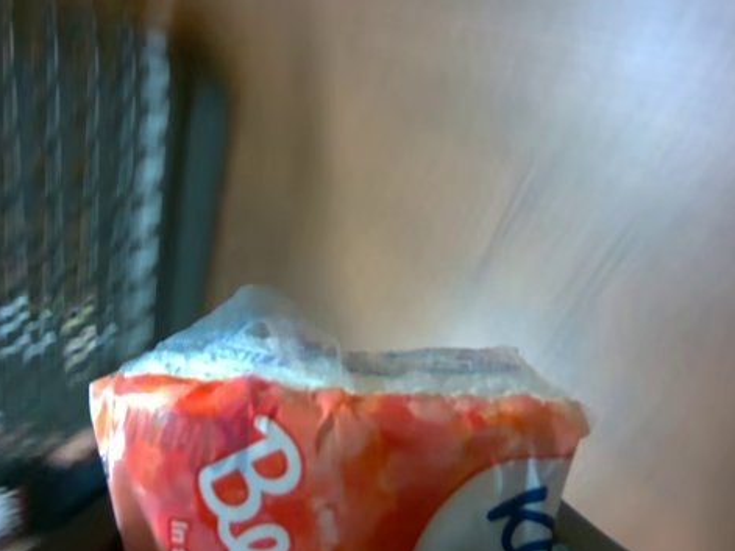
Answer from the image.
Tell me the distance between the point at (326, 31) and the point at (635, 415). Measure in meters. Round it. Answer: I get 0.21 m.
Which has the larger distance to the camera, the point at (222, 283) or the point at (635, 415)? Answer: Looks like the point at (222, 283).
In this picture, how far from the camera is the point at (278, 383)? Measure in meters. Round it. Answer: It's 0.07 m away.
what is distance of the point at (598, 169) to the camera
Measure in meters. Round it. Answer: Its depth is about 0.14 m.
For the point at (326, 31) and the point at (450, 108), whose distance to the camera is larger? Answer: I think the point at (326, 31).
